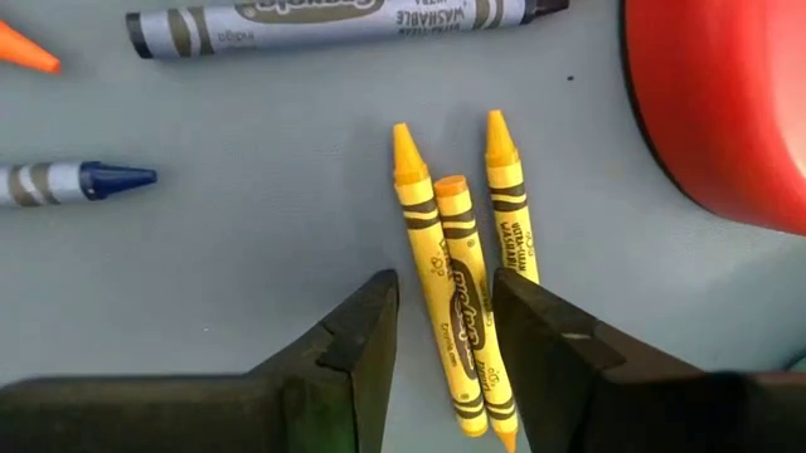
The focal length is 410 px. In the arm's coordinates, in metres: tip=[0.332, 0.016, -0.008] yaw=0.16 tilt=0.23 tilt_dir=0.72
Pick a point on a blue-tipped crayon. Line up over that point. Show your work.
Blue-tipped crayon: at (54, 183)
Spot straight below the gripper: (443, 294)
Gap right in the picture ≈ -0.080 m
Gap up in the picture ≈ 0.033 m
Picture right, in the arm's axes = (cos(yaw), sin(yaw)) = (cos(0.16), sin(0.16)) = (0.987, 0.159)
Picture up, in the arm's axes = (-sin(yaw), cos(yaw)) = (-0.159, 0.987)
Move = gap right × picture right + gap up × picture up = -0.080 × (0.987, 0.159) + 0.033 × (-0.159, 0.987) = (-0.084, 0.020) m
Target = tip + move = (0.332, 0.016) + (-0.084, 0.020) = (0.248, 0.036) m
Distance to move = √((-0.084)² + 0.020²) = 0.086 m
Lined up to begin with (within 0.02 m)? 0.086 ≥ 0.02, so no
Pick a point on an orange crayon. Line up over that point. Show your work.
Orange crayon: at (43, 61)
Spot straight below the gripper: (443, 294)
Gap right in the picture ≈ -0.078 m
Gap up in the picture ≈ 0.055 m
Picture right, in the arm's axes = (cos(yaw), sin(yaw)) = (cos(0.16), sin(0.16)) = (0.987, 0.159)
Picture up, in the arm's axes = (-sin(yaw), cos(yaw)) = (-0.159, 0.987)
Move = gap right × picture right + gap up × picture up = -0.078 × (0.987, 0.159) + 0.055 × (-0.159, 0.987) = (-0.086, 0.042) m
Target = tip + move = (0.332, 0.016) + (-0.086, 0.042) = (0.246, 0.058) m
Distance to move = √((-0.086)² + 0.042²) = 0.096 m
Lined up to begin with (within 0.02 m)? 0.096 ≥ 0.02, so no
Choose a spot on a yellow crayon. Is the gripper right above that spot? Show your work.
Yellow crayon: at (412, 180)
Spot straight below the gripper: (443, 294)
Gap right in the picture ≈ -0.010 m
Gap up in the picture ≈ 0.032 m
Picture right, in the arm's axes = (cos(yaw), sin(yaw)) = (cos(0.16), sin(0.16)) = (0.987, 0.159)
Picture up, in the arm's axes = (-sin(yaw), cos(yaw)) = (-0.159, 0.987)
Move = gap right × picture right + gap up × picture up = -0.010 × (0.987, 0.159) + 0.032 × (-0.159, 0.987) = (-0.015, 0.030) m
Target = tip + move = (0.332, 0.016) + (-0.015, 0.030) = (0.317, 0.046) m
Distance to move = √((-0.015)² + 0.030²) = 0.034 m
Lined up (within 0.02 m)? 0.034 ≥ 0.02, so no
